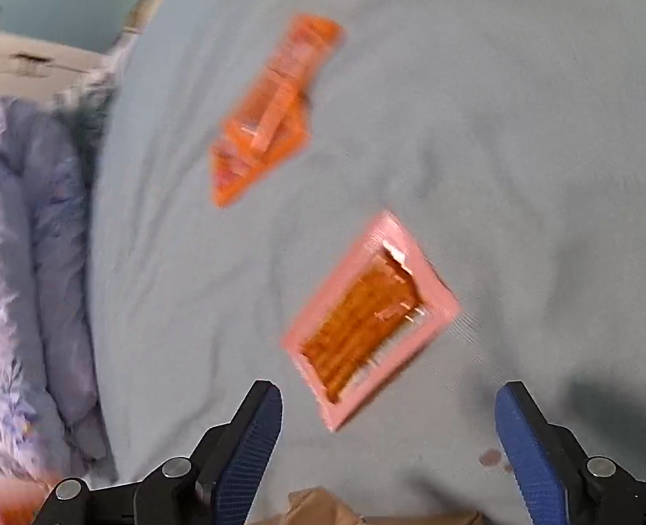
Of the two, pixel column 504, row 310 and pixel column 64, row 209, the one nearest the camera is pixel column 504, row 310.
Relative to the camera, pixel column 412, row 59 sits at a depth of twenty-two centimetres.
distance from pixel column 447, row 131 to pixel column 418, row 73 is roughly five centimetres
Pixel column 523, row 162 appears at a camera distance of sixteen centimetres.
